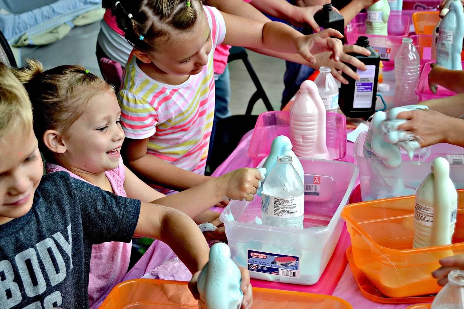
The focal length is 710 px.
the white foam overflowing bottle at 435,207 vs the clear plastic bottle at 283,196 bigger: white foam overflowing bottle
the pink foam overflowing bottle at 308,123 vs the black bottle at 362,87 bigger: black bottle
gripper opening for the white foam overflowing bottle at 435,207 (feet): 0.3
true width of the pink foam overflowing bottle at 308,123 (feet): 0.3
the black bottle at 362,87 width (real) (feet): 0.4
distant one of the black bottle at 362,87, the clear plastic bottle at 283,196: black bottle
